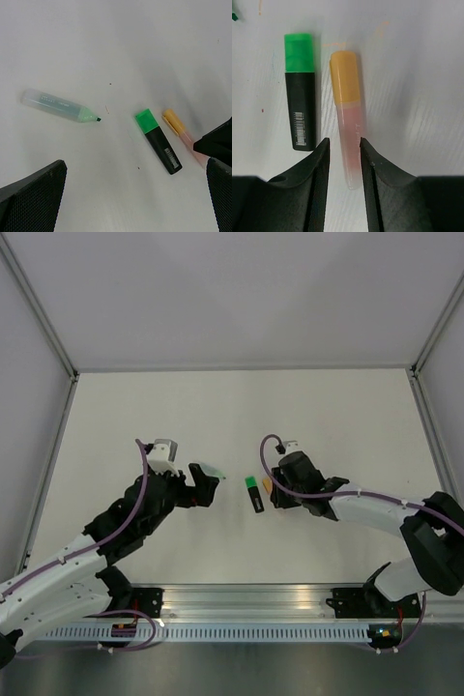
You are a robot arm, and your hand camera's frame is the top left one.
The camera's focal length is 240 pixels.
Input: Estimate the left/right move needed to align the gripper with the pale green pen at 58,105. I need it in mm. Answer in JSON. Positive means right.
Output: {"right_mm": -105}
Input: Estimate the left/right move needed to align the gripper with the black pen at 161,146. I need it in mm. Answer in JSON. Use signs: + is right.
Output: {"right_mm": 38}
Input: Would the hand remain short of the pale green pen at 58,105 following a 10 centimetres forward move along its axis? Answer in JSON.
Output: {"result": true}
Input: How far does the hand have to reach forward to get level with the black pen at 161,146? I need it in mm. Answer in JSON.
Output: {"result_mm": 133}
